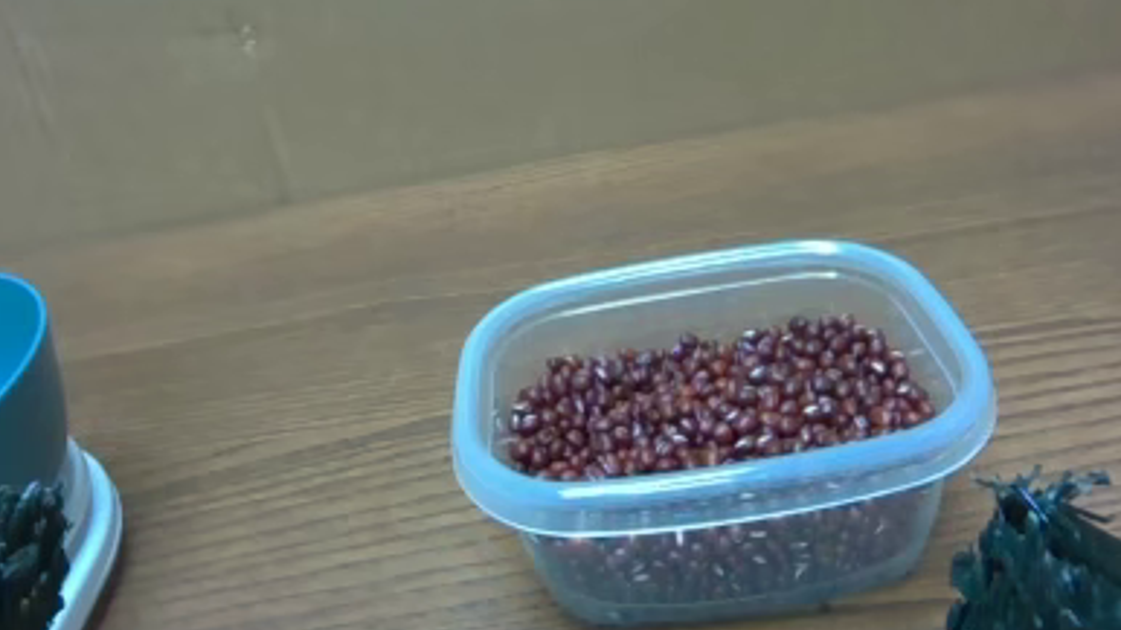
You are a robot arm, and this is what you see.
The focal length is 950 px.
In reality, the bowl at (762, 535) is 6.0 inches wide.
